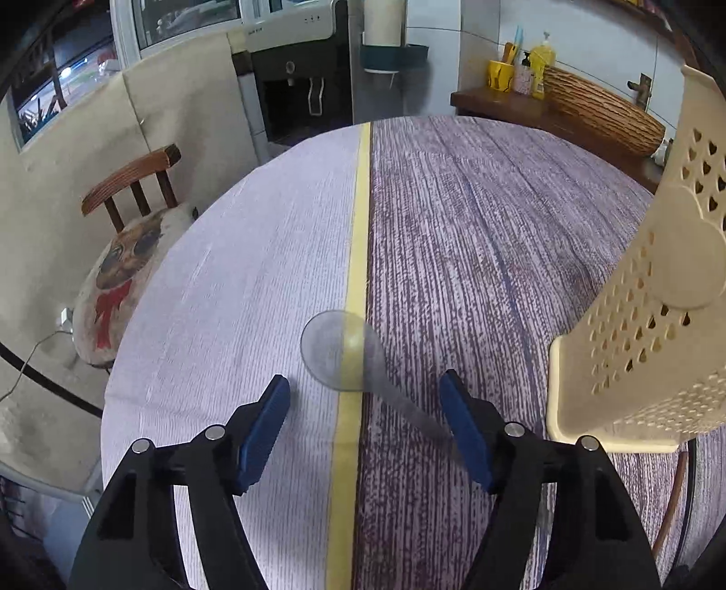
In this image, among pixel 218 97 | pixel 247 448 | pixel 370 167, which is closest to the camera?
pixel 247 448

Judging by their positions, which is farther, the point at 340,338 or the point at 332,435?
the point at 340,338

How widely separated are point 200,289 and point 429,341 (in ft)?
0.483

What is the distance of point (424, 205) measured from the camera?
0.201 meters

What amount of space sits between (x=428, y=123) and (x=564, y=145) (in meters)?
0.243

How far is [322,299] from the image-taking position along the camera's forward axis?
153 mm

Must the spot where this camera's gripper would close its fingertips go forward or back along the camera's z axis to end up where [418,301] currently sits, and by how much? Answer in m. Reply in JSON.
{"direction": "forward", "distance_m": 0.019}

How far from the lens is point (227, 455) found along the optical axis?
0.066 meters

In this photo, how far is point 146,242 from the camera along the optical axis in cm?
37.9

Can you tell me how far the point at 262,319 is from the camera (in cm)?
14.7

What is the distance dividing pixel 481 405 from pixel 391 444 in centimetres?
4.4

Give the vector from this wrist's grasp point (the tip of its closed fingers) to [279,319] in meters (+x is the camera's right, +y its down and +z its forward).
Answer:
(-0.045, -0.027, 0.016)

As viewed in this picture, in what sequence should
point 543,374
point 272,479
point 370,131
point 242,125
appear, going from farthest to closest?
point 242,125 > point 370,131 > point 543,374 > point 272,479

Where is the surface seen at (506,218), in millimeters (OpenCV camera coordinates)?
(111, -67, 190)

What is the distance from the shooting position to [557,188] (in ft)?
0.737

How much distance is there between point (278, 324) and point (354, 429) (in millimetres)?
68

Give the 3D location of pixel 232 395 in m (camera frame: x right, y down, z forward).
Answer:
(-0.065, 0.045, 0.122)

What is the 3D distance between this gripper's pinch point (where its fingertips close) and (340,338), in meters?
0.023

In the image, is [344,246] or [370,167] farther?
[370,167]

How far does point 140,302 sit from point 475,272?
0.782 ft

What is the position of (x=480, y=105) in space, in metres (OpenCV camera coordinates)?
(0.277, -0.472, 0.494)

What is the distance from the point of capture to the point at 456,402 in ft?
0.311

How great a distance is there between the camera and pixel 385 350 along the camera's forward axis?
0.440 feet

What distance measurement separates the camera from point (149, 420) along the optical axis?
0.366 feet

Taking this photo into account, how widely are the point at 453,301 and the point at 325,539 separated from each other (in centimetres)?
13.4

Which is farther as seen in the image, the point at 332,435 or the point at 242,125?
the point at 242,125

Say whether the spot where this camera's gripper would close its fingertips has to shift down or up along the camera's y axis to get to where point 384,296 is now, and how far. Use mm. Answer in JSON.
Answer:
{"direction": "up", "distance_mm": 39}
